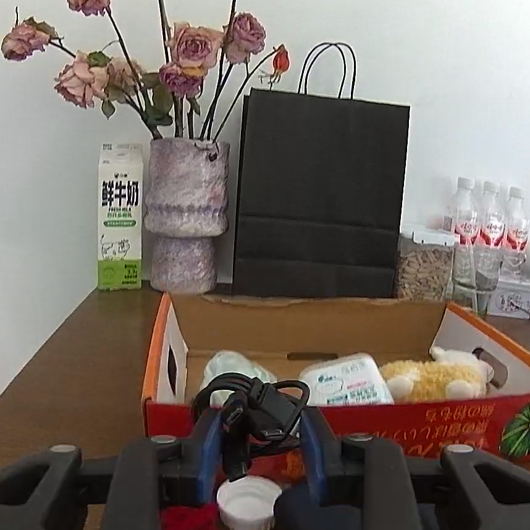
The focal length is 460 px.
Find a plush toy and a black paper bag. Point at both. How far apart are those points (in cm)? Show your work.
Plush toy: pixel (440, 377), depth ≈ 36.1 cm
Black paper bag: pixel (319, 201), depth ≈ 69.1 cm
Difference across the image ≈ 22.7 cm
Depth difference = 69.1 − 36.1 = 33.0 cm
Total distance = √(difference across the image² + depth difference²) = √(22.7² + 33.0²) = 40.1 cm
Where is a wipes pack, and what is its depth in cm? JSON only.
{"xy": [350, 380], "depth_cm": 33.5}
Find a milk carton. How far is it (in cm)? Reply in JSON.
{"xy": [120, 219], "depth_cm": 69.3}
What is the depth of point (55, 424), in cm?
35.0
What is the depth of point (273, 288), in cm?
72.1
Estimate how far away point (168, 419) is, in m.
0.27
